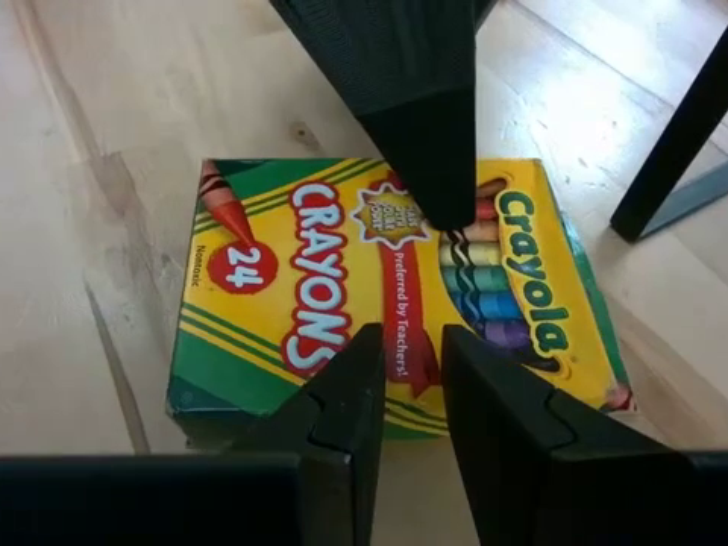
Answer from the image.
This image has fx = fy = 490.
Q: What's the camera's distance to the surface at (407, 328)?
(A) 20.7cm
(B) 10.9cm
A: (B) 10.9cm
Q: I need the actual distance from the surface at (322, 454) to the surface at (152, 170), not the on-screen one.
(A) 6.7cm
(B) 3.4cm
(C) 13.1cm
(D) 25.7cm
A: (C) 13.1cm
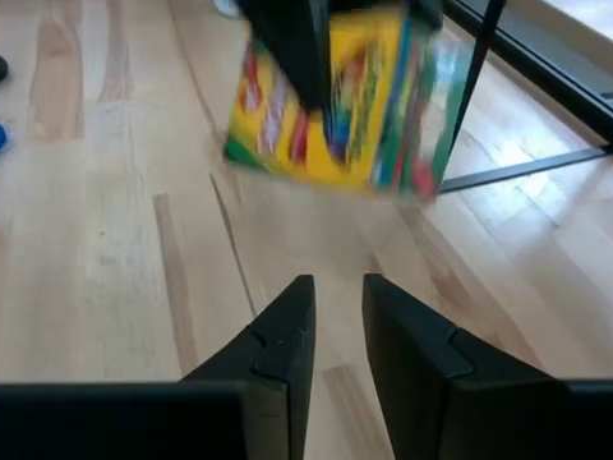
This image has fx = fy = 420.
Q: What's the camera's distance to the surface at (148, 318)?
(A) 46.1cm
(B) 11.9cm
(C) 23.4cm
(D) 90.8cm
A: (C) 23.4cm
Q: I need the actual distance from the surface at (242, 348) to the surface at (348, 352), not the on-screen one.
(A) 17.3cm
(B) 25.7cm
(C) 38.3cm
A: (A) 17.3cm
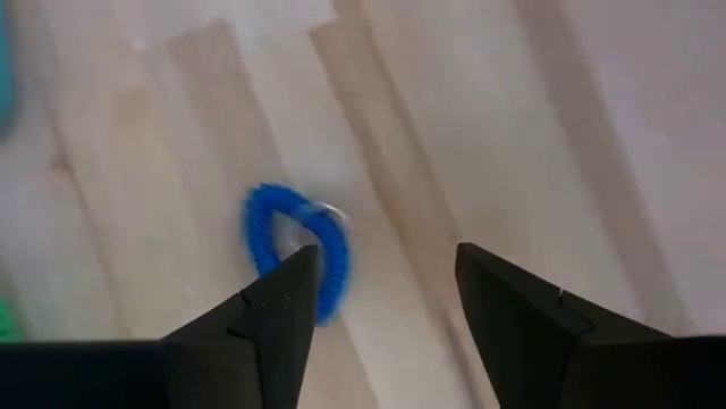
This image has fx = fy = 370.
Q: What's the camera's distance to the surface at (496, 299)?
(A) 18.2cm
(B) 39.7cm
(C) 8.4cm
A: (C) 8.4cm
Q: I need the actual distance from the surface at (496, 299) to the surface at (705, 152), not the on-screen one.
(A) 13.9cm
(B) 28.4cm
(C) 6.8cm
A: (A) 13.9cm
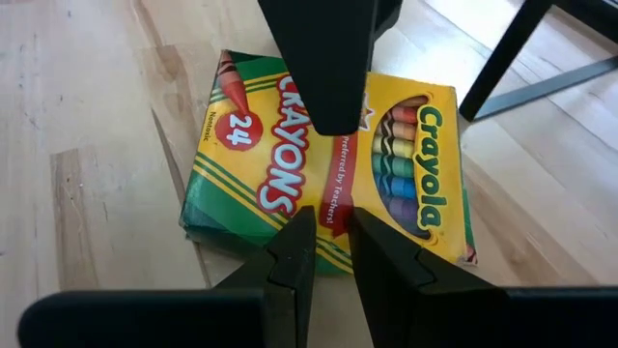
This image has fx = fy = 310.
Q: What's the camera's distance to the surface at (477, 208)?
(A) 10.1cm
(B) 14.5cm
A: (B) 14.5cm
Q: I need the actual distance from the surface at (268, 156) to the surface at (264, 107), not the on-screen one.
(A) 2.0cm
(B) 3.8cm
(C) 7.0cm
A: (A) 2.0cm
